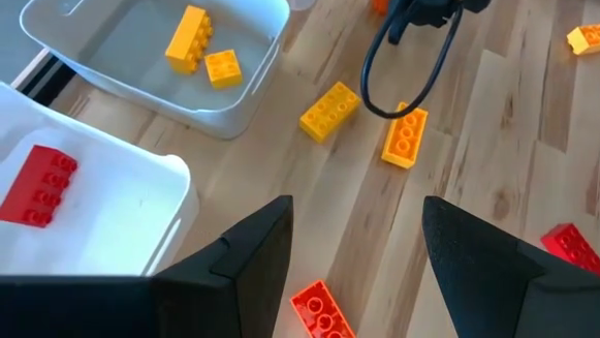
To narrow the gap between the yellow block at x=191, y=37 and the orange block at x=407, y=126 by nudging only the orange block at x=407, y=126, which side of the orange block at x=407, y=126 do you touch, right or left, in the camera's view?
right
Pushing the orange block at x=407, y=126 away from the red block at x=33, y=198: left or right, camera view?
right
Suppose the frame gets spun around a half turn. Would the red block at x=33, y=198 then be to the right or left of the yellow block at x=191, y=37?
right
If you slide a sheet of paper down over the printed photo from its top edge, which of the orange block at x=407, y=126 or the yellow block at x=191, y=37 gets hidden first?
the yellow block
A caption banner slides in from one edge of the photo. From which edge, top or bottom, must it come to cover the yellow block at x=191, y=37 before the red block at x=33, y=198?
top
